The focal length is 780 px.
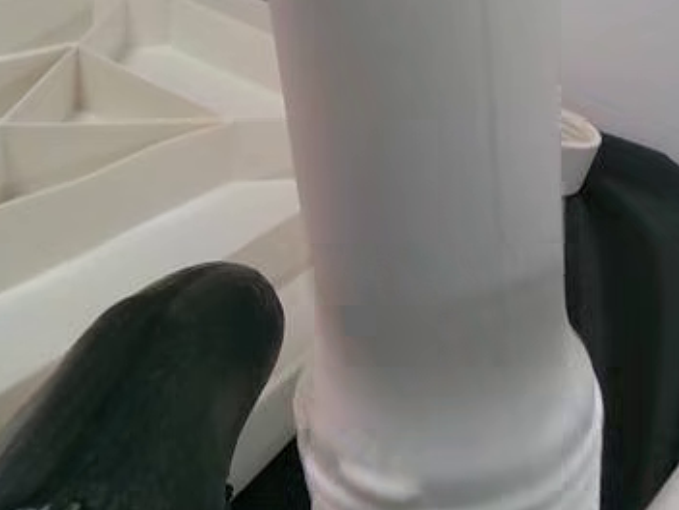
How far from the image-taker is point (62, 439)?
0.216 feet

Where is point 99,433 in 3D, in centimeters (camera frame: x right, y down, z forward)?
(-1.9, 1.4, 6.7)

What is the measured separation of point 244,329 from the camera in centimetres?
8.8

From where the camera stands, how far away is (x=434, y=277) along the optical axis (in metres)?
0.088

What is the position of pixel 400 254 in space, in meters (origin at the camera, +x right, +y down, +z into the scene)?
(0.007, 0.000, 0.088)

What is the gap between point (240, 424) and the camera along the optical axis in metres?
0.087

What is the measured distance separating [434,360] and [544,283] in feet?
0.054

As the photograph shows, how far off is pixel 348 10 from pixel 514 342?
43 millimetres

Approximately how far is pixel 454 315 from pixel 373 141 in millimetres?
22

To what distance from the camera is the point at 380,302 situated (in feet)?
0.300

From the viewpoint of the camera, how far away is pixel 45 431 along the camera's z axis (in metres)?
0.067

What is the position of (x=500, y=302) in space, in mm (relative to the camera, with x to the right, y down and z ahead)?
(19, 5, 90)

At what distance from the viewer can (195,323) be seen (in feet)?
0.267

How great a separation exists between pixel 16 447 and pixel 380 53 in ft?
0.155

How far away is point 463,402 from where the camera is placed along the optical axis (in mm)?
94

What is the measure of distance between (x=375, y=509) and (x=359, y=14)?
0.058m

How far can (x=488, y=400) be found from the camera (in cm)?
9.4
